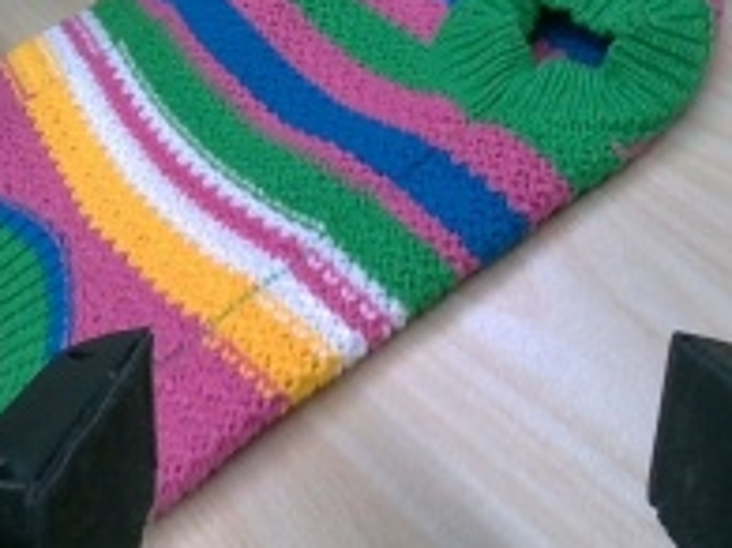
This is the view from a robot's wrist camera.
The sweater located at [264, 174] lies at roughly 20.0 centimetres from the camera.
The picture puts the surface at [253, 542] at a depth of 15.4 centimetres.
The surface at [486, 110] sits 19.3 centimetres from the camera.
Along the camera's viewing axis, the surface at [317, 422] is 16.7 centimetres out.
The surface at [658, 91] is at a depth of 18.5 centimetres.
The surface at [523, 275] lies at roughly 17.7 centimetres from the camera.
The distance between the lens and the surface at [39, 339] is 18.4 centimetres.
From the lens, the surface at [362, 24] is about 22.7 centimetres away.
